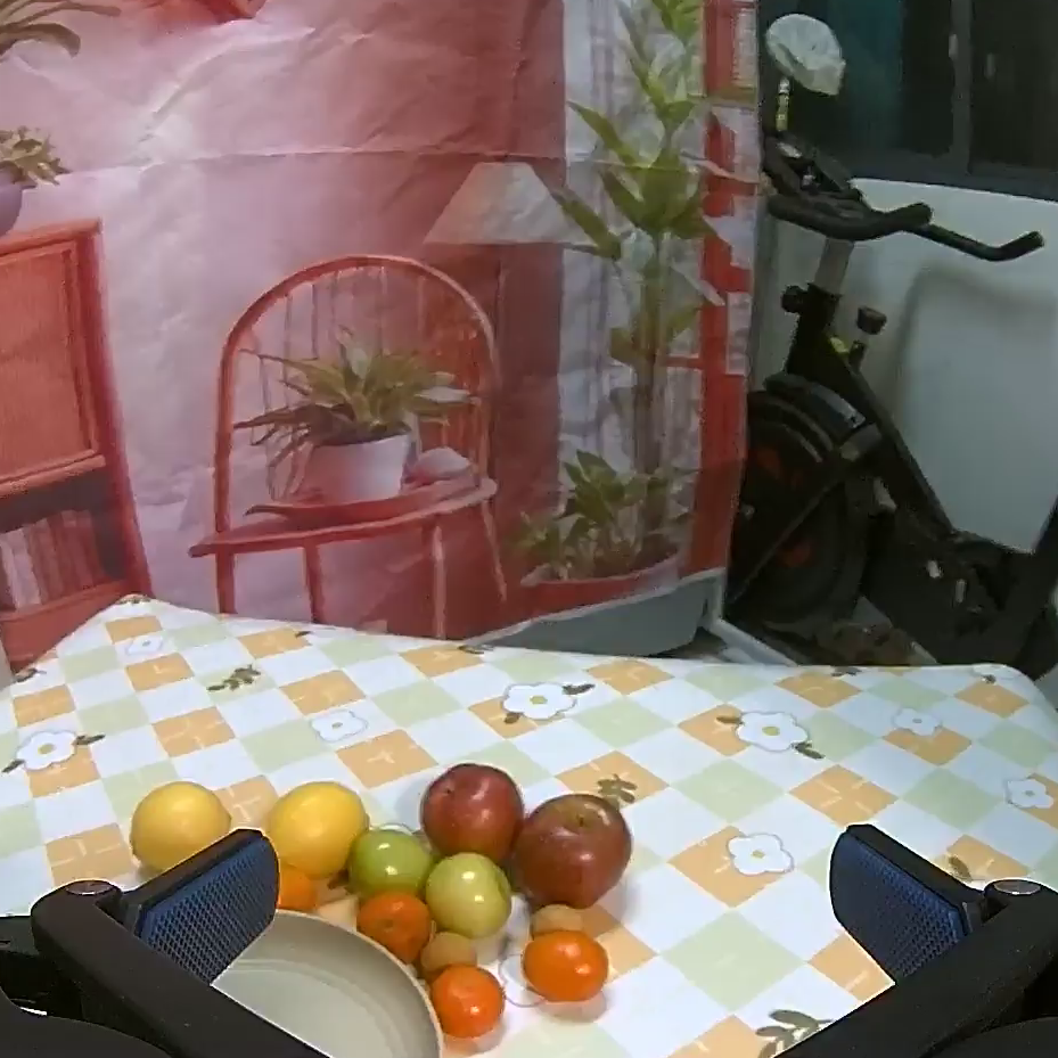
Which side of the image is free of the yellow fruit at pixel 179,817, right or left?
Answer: right
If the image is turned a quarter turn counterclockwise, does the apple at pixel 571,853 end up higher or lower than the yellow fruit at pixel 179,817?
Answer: higher
